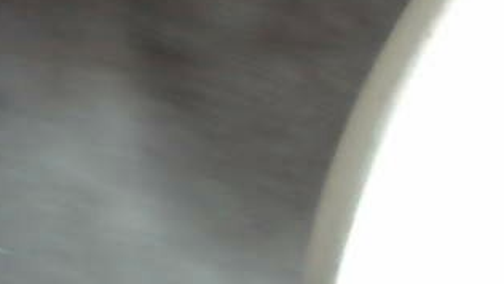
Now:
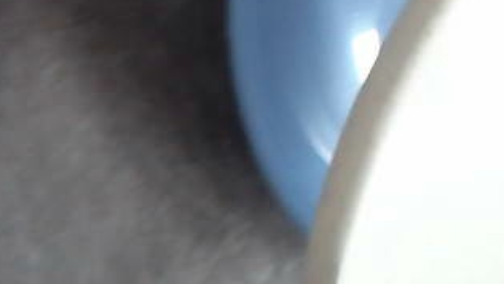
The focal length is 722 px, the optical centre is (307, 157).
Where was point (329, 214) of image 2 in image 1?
moved
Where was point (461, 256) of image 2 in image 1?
out of view
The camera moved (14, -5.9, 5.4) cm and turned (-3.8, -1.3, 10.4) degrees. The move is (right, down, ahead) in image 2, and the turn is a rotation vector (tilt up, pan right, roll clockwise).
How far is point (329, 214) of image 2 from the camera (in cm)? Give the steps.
Match in image 1: it moved, so can't triangulate
Depth by eye: about 9.1 cm
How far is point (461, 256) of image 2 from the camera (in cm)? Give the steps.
Match in image 1: out of view, so can't triangulate
Depth by eye: about 14.4 cm
